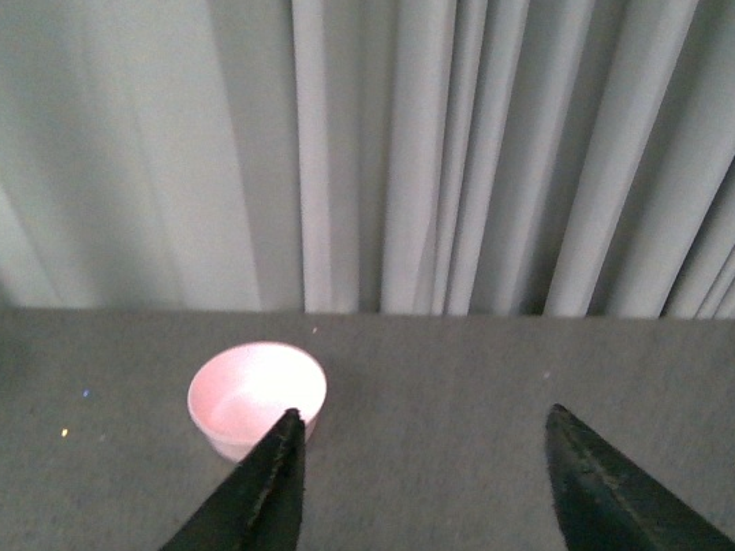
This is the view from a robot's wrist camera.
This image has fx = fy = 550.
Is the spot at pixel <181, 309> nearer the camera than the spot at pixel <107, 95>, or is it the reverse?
the spot at pixel <107, 95>
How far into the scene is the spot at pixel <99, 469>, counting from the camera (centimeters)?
approx. 45.6 centimetres
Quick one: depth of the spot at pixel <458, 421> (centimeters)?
approx. 51.6 centimetres
